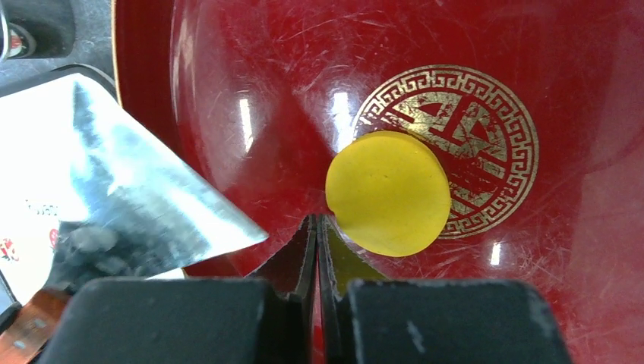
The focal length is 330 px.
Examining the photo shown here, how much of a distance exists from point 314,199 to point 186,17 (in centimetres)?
10.7

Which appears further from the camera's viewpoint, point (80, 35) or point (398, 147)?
point (80, 35)

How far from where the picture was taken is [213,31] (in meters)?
0.152

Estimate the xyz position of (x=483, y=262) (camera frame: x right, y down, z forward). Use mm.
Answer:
(67, 32, 134)

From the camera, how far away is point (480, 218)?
128 millimetres

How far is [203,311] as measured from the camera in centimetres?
3.2

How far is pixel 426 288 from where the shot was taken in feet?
0.111

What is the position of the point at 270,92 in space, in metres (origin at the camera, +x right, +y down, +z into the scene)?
(-0.023, -0.042, 0.150)

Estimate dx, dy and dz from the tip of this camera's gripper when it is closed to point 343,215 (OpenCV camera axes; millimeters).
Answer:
(11, -3, -4)

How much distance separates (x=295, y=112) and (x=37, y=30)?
16.7cm

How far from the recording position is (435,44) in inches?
4.49

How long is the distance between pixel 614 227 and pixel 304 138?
11.9cm

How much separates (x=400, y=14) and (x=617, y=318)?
136 millimetres

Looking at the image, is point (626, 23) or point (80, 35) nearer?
point (626, 23)

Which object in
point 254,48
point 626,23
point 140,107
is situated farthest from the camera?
point 140,107

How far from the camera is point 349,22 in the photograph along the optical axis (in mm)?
124

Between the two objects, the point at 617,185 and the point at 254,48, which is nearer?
the point at 617,185

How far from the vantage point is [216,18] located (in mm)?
149

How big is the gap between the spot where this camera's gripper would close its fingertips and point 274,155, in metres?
0.040

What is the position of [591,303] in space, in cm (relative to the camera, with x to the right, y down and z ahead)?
(10.1, 4.5, 12.1)

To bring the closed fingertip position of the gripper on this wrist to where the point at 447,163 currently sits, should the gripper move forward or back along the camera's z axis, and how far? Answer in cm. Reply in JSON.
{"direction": "back", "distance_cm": 2.3}

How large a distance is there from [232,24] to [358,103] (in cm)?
6.8

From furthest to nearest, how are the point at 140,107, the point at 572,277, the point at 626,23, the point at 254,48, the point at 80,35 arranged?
the point at 80,35
the point at 140,107
the point at 254,48
the point at 572,277
the point at 626,23

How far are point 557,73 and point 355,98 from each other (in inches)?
2.67

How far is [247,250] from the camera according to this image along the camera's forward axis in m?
0.196

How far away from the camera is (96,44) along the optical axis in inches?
7.68

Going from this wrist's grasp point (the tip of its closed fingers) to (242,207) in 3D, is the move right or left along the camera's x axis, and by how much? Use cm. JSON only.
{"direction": "left", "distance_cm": 4.3}
